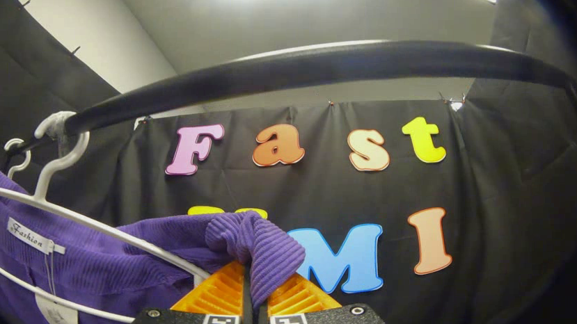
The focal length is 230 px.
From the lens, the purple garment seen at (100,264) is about 11 centimeters away.
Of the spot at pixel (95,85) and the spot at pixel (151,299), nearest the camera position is the spot at pixel (151,299).
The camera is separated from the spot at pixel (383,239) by 68 centimeters.
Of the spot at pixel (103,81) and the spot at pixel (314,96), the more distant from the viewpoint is the spot at pixel (314,96).
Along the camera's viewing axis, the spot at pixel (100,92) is 87 centimeters out.
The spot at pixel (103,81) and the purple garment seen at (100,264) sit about 137 centimeters from each other.
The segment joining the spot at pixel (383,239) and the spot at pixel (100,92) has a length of 159 centimeters.
